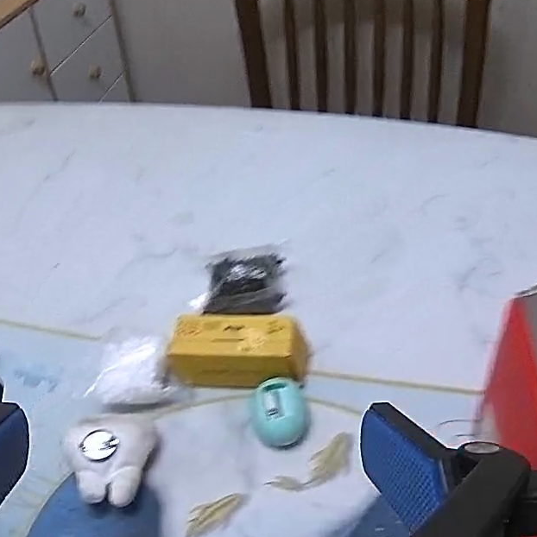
If a printed copy of the photo were rotated by 180 degrees once, where would the white tooth-shaped plush badge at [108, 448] be, left or right?
1) left 2) right
=> 2) right
Ignoring the half of the frame that the white tooth-shaped plush badge is missing from, which half remains to look at, right or left?
1) right 2) left
=> 2) left
